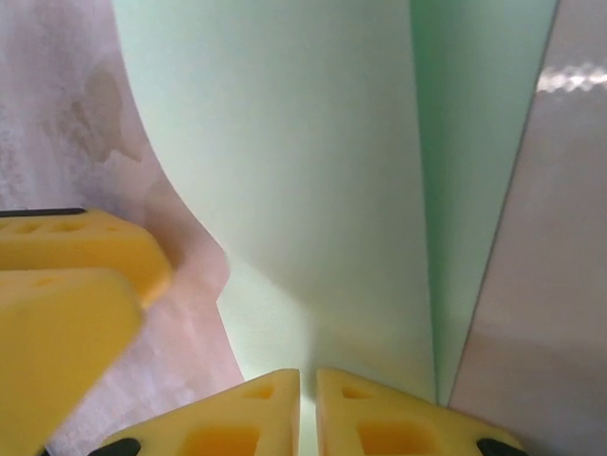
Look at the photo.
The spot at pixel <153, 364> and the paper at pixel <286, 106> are 4.7 inches apart.
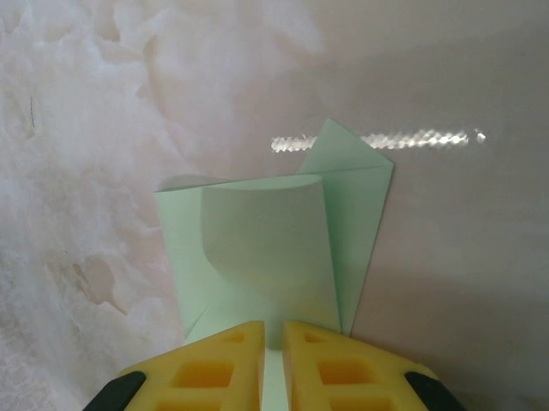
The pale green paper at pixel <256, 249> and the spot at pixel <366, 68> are 2.1 inches apart.
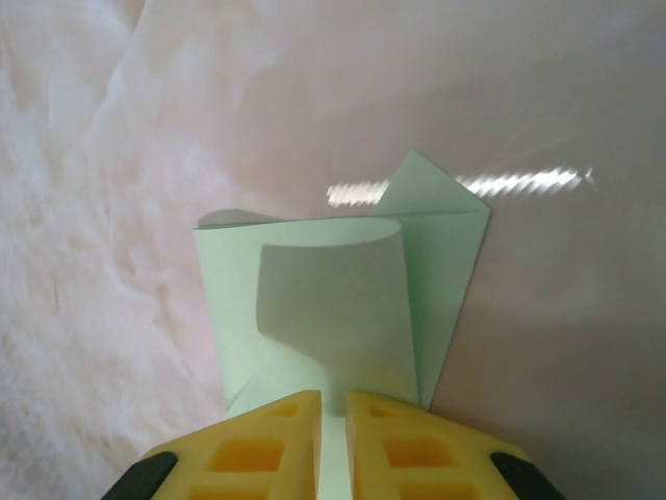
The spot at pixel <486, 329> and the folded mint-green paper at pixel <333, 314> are 1.2 inches apart.
